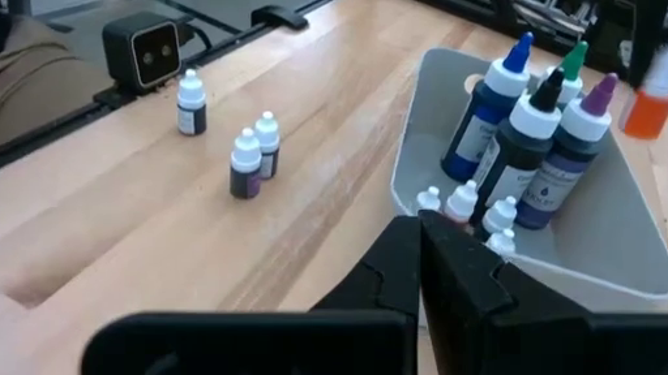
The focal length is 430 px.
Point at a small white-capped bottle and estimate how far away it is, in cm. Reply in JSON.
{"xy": [189, 86], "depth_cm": 28.2}
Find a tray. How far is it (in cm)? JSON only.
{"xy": [596, 255], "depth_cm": 24.6}
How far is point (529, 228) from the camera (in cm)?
30.6
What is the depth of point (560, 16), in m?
0.672
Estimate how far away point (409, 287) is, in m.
0.066
